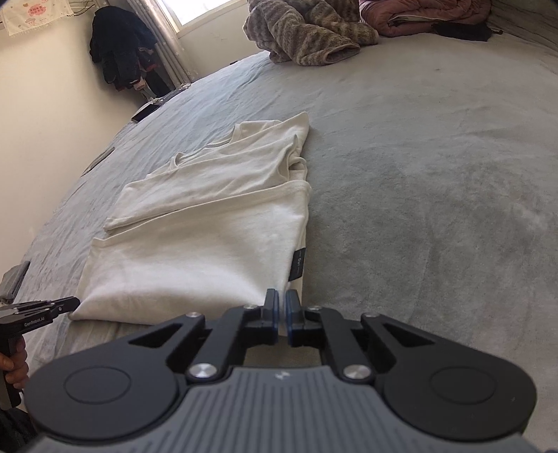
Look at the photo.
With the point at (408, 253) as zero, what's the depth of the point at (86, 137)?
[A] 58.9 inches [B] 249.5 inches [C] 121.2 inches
[A]

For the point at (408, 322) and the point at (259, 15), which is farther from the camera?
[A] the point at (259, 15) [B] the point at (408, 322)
[A]

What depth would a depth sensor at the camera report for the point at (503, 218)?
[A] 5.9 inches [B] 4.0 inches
[A]

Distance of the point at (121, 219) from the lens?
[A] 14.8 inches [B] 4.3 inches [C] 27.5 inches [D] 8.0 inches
[A]

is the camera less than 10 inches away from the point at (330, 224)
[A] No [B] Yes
[B]

